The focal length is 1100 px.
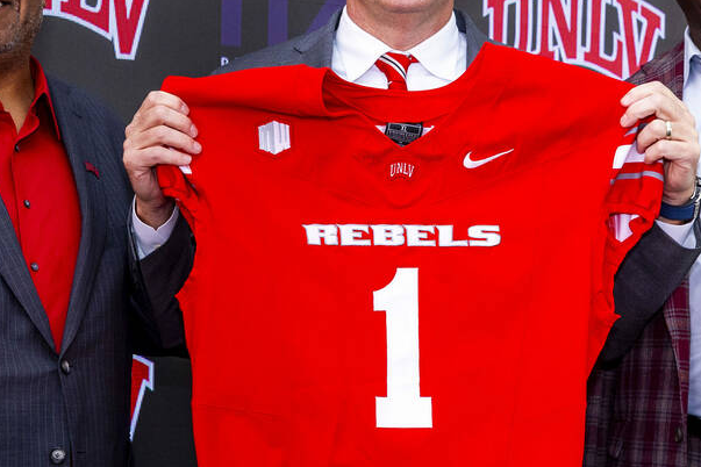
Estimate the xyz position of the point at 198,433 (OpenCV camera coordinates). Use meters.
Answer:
(-0.22, 0.29, 1.60)

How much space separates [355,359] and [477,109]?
42 cm

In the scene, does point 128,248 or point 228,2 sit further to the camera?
point 228,2

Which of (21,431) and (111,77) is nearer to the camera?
(21,431)

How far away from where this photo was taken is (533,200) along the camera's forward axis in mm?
1619

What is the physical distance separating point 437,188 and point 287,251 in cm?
24

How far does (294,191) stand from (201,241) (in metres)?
0.15

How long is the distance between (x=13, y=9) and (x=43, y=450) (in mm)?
759

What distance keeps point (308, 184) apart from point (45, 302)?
0.50m

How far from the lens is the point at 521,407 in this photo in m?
1.57

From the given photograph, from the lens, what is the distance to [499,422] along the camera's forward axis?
157 centimetres

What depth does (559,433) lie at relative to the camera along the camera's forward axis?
5.11ft

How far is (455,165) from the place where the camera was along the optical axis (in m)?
1.65

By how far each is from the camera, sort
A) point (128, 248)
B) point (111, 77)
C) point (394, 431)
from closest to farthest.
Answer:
1. point (394, 431)
2. point (128, 248)
3. point (111, 77)

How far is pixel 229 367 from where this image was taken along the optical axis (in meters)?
1.59

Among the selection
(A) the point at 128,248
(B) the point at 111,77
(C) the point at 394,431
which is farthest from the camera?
(B) the point at 111,77

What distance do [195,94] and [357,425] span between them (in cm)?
54

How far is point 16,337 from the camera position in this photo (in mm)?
1758

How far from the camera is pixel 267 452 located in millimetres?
1570

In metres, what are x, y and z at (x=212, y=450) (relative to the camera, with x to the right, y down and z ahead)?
(-0.20, 0.31, 1.59)

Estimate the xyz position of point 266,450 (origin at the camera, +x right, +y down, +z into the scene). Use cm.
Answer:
(-12, 31, 157)

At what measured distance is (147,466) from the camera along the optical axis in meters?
2.86

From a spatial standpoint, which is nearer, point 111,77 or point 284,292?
point 284,292
